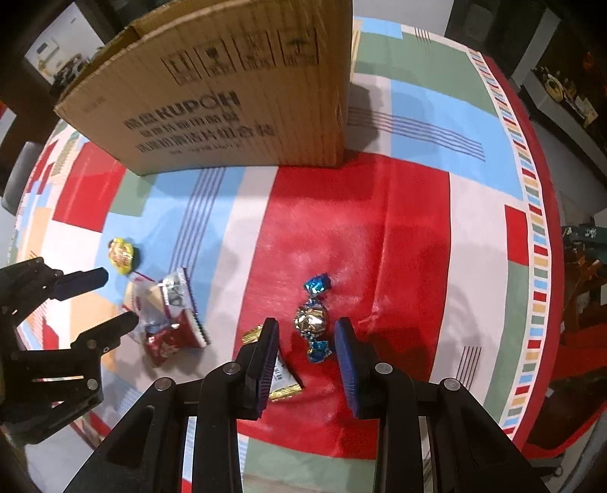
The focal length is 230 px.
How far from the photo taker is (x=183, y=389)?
0.07m

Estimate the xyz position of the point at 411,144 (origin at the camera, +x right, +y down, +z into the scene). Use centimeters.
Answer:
(10.1, -11.3, 19.0)

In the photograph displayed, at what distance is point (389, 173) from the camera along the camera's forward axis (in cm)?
18.6

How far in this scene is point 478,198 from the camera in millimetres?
174

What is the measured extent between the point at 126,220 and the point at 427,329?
31.7 cm

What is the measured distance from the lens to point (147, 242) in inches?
7.68

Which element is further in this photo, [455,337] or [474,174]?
[474,174]

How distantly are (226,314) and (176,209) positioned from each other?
0.11 meters

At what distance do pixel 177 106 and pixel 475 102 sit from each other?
343 mm

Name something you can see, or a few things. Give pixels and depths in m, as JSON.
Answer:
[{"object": "blue candy", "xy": [313, 319], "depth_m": 0.153}, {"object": "white bar", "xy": [283, 383], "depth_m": 0.153}]

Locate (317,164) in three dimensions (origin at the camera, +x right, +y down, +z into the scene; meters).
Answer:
(0.009, -0.081, 0.185)

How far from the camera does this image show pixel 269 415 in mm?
156

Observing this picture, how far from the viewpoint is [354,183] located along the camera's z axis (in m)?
0.19

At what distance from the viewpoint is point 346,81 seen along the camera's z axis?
0.10 meters

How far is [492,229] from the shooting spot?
0.549ft

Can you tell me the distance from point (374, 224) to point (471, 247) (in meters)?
0.09

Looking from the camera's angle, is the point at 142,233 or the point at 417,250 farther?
the point at 142,233
